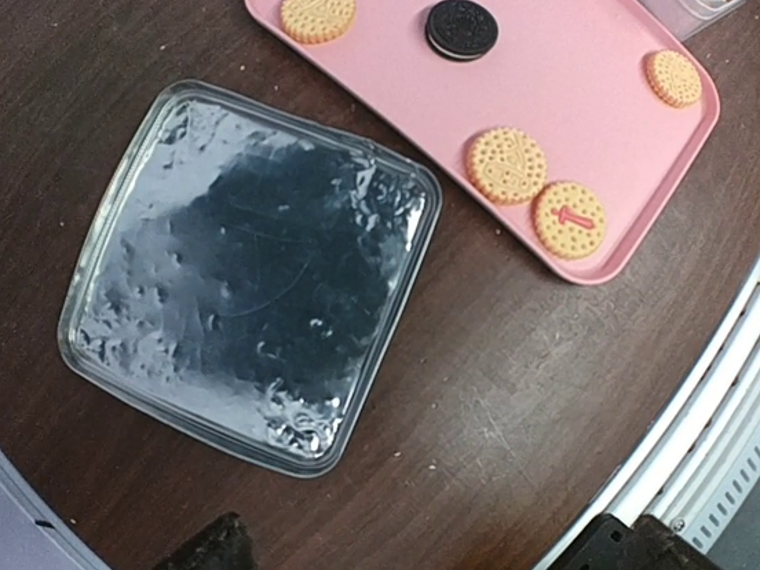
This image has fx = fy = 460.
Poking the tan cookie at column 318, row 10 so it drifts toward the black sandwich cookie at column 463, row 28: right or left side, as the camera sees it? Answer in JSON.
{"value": "left"}
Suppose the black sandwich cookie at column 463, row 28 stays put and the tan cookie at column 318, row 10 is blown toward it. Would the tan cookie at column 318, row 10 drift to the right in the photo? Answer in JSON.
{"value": "yes"}
